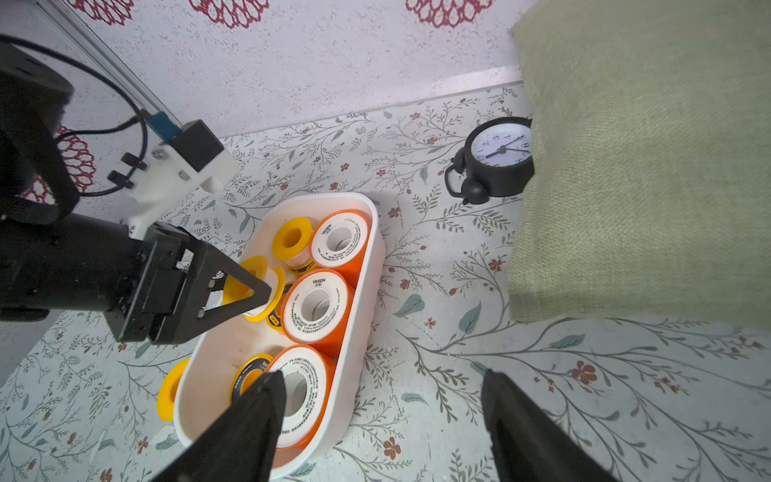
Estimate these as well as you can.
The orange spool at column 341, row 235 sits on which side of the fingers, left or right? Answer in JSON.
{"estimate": "left"}
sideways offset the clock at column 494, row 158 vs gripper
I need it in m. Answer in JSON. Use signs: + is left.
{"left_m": -0.129}
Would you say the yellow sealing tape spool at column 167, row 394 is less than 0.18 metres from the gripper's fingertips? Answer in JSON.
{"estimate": false}
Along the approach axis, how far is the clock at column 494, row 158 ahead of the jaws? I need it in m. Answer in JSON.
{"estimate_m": 0.259}
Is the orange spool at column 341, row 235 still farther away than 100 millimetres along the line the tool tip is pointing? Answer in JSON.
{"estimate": true}
